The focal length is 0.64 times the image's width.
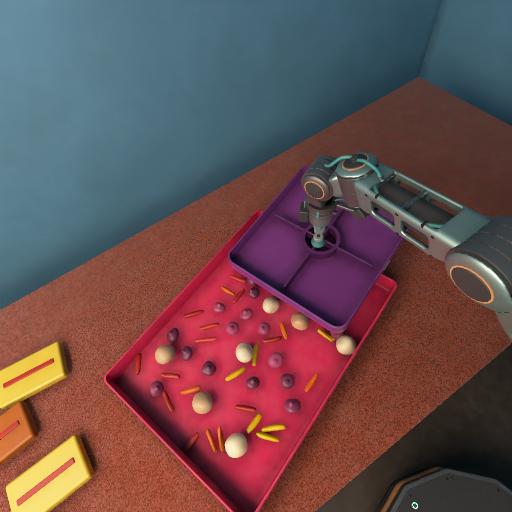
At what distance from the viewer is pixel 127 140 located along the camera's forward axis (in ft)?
4.142

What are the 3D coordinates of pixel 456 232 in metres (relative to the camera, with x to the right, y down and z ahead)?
(0.264, -0.031, 0.440)

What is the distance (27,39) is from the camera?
0.905 meters

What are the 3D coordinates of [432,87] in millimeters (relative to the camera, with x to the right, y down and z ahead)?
(739, -705, 1398)

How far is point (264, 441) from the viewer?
78.2 centimetres

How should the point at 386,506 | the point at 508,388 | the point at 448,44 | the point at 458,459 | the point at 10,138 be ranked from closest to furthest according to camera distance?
the point at 10,138, the point at 386,506, the point at 458,459, the point at 508,388, the point at 448,44

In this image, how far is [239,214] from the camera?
3.798ft

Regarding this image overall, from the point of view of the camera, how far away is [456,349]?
2.782 feet

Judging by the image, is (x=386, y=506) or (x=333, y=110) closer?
(x=386, y=506)

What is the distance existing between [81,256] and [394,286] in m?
1.328

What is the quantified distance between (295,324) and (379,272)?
25.6cm

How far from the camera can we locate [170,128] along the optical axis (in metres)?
1.328

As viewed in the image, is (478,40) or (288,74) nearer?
(288,74)

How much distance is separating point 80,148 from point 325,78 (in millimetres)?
1144

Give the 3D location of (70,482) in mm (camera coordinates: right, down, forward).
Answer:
(-426, 520, 767)

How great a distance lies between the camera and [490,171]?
1133mm

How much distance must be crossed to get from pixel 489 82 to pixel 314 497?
2.005 m

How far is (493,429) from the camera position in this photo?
4.383 ft

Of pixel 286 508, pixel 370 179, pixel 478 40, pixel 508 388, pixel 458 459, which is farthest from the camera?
pixel 478 40

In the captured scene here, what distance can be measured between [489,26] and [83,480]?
2.320m

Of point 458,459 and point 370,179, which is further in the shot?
point 458,459

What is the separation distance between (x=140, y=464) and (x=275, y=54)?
58.13 inches

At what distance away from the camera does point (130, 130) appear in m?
1.242
